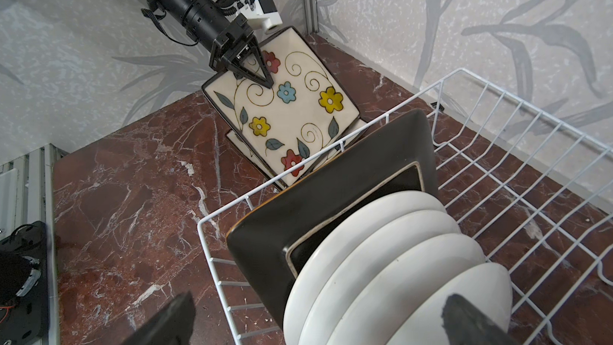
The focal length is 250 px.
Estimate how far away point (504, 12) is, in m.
0.39
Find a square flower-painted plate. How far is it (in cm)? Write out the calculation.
Location: (288, 119)
Opposite edges: (239, 136), (326, 68)
Apparent span = sqrt((326 - 239)^2 + (136 - 68)^2) = 110 px
Real span ≈ 20.8 cm
Depth = focal length * real span / apparent span = 250 * 20.8 / 110 = 47.3 cm
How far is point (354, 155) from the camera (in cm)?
20.5
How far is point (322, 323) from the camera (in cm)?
18.1
